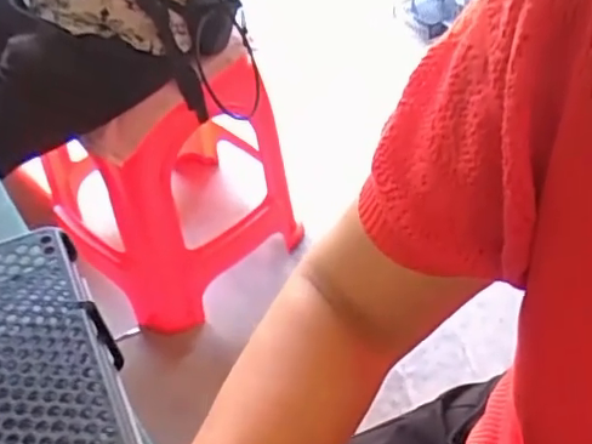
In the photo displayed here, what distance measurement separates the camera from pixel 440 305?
366mm

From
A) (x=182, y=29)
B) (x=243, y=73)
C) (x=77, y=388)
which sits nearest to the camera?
(x=77, y=388)

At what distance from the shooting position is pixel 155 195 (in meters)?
1.189

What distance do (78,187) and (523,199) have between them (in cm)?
128.0

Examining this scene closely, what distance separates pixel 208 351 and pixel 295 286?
39.82 inches

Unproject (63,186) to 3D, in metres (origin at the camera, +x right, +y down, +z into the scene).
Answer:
(-0.449, -0.066, 1.418)

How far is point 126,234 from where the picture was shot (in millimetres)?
1238

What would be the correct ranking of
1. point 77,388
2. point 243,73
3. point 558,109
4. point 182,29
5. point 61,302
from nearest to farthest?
point 558,109 < point 77,388 < point 61,302 < point 182,29 < point 243,73

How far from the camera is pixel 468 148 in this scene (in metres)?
0.273

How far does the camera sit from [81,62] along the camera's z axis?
0.994 m

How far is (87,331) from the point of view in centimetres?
48.4

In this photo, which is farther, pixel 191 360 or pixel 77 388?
pixel 191 360

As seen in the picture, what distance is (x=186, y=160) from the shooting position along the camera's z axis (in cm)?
171.9

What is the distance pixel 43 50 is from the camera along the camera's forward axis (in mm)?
984

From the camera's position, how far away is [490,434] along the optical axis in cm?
48.8

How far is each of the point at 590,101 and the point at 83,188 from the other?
1.308m

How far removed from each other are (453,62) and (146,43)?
2.613 ft

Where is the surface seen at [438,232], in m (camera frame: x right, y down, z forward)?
(0.062, 0.005, 0.297)

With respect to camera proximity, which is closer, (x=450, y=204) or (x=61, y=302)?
(x=450, y=204)

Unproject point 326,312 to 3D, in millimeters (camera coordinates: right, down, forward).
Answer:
(16, 47, 357)

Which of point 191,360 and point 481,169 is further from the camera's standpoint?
point 191,360

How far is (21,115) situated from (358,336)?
30.83 inches

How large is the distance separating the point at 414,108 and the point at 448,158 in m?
0.034
